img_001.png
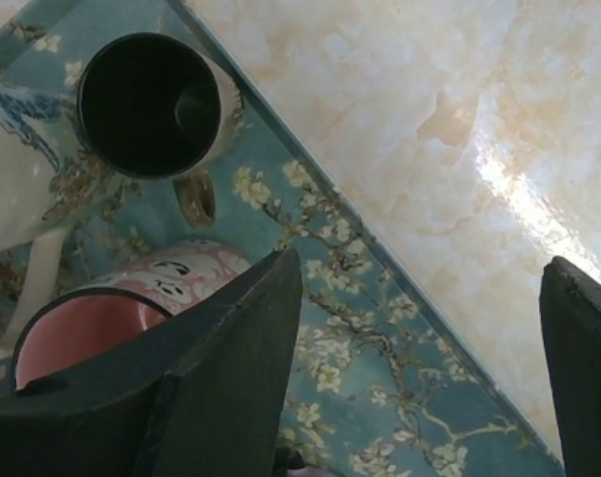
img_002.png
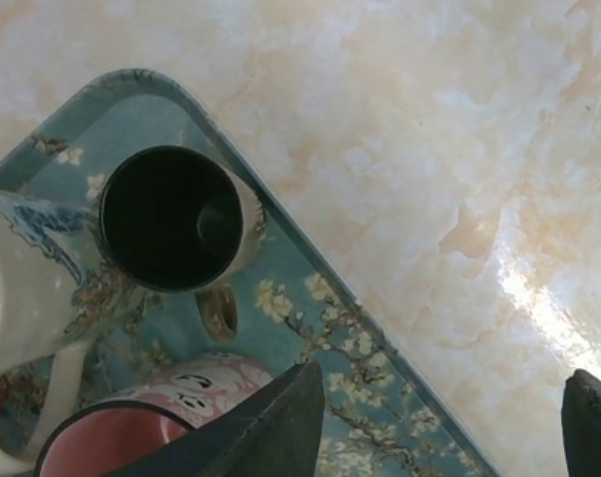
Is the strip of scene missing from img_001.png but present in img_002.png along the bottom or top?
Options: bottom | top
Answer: top
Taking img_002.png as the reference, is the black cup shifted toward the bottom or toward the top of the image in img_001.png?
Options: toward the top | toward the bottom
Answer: toward the top
